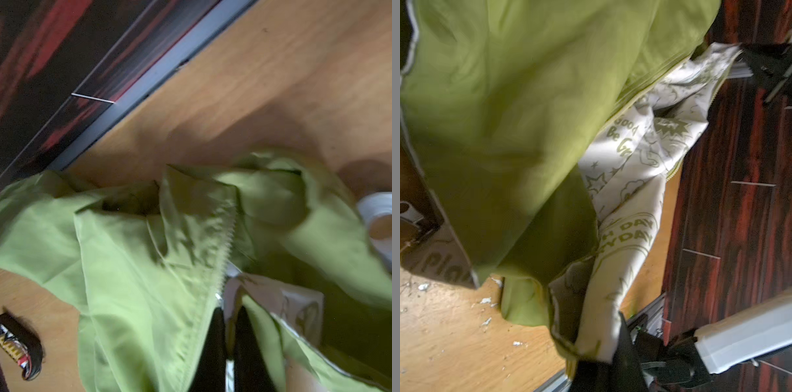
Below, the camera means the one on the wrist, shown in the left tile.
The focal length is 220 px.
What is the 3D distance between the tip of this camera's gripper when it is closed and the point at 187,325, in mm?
97

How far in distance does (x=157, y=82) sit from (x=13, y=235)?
23.3 cm

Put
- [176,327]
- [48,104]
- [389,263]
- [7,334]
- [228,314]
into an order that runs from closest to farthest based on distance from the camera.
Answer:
[228,314], [389,263], [176,327], [48,104], [7,334]

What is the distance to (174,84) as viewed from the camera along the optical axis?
0.815 ft

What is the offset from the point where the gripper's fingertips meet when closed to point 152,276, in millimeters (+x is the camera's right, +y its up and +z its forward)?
(-46, -11, 88)

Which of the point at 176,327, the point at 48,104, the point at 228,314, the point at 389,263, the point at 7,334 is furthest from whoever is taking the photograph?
the point at 7,334

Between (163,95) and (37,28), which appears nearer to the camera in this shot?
(37,28)

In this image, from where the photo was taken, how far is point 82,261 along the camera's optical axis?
0.227 metres

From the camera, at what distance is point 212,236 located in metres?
0.166

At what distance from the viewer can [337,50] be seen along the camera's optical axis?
0.524 ft

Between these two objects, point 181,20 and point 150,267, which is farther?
point 181,20

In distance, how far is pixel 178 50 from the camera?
25.2 centimetres

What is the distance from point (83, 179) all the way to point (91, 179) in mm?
17

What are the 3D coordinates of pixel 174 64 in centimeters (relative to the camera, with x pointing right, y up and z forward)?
(-2.3, 14.0, 25.5)

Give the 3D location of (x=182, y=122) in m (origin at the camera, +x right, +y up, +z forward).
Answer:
(-0.012, 0.077, 0.248)

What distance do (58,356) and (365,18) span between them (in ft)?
2.157

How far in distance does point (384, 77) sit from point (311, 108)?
0.054 metres

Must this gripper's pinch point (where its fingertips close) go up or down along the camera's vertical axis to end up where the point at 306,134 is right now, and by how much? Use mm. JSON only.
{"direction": "up", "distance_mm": 101}

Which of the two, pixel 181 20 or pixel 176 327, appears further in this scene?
pixel 181 20

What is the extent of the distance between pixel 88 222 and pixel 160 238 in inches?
2.85

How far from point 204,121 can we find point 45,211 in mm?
201

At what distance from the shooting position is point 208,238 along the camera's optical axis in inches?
6.59

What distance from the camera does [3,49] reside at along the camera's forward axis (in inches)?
7.91

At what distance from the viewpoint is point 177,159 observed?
0.847 ft

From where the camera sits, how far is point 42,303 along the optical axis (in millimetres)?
477

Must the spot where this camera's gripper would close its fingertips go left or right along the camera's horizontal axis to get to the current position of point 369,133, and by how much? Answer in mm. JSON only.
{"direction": "right", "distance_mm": 125}

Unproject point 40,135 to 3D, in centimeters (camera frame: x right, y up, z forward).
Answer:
(-21.0, 7.8, 33.7)
